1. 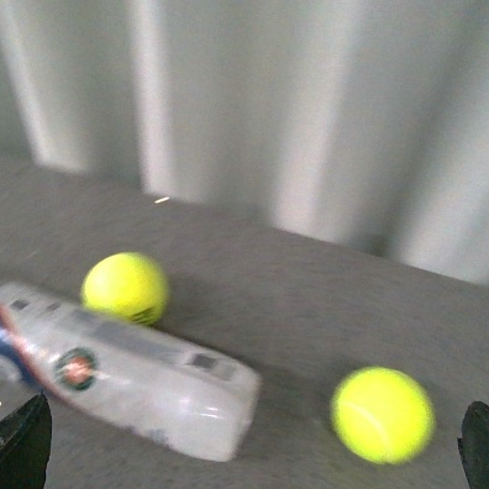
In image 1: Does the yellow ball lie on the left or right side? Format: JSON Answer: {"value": "right"}
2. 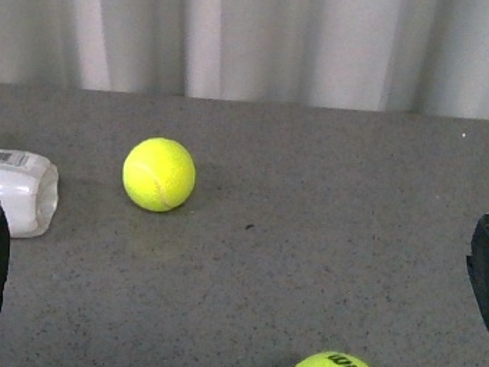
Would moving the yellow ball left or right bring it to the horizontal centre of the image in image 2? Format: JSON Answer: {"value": "right"}
